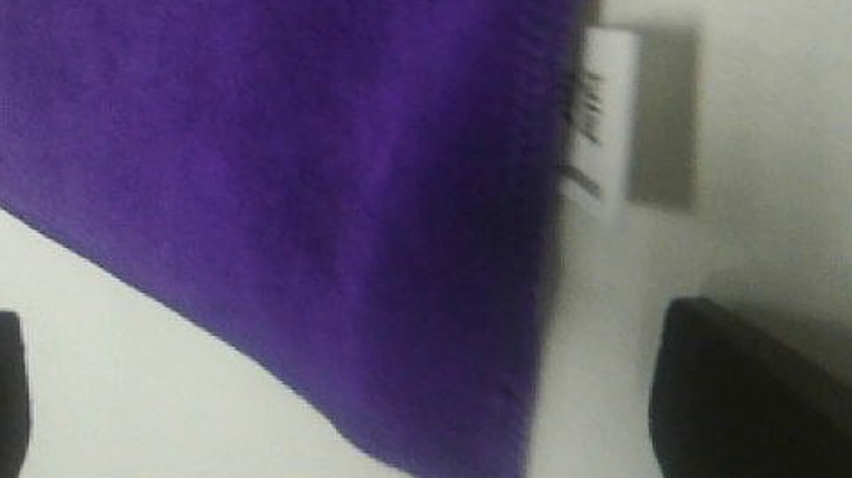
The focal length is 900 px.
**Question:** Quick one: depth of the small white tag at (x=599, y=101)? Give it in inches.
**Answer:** Close to 4.4in.

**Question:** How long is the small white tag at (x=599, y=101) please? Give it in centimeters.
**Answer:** Best guess, 2.4cm.

